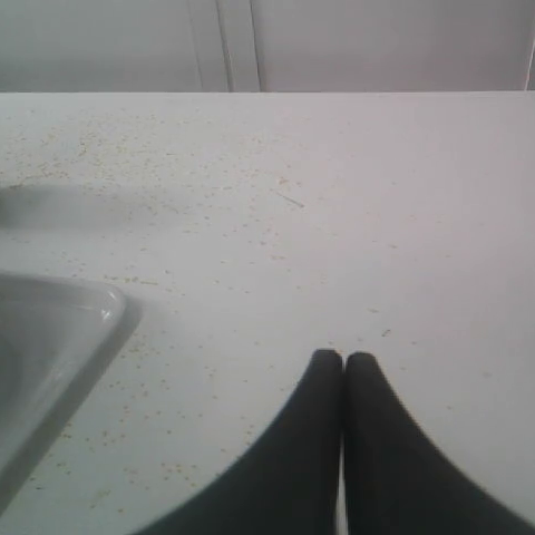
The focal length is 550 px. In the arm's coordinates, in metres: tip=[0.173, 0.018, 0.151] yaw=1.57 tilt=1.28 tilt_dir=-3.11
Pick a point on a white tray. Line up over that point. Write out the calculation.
White tray: at (56, 333)
Spot straight below the gripper: below the image
Gap right in the image ≈ -0.198 m
Gap up in the image ≈ 0.176 m
Image right, in the arm's axes = (cos(yaw), sin(yaw)) = (cos(1.57), sin(1.57)) = (0.001, 1.000)
Image up, in the arm's axes = (-sin(yaw), cos(yaw)) = (-1.000, 0.001)
Move = gap right × image right + gap up × image up = -0.198 × (0.001, 1.000) + 0.176 × (-1.000, 0.001) = (-0.176, -0.198) m
New position = tip + move = (0.173, 0.018) + (-0.176, -0.198) = (-0.003, -0.180) m
Distance to move = √((-0.176)² + (-0.198)²) = 0.265 m
Lined up already (within 0.02 m)? 0.265 ≥ 0.02, so no
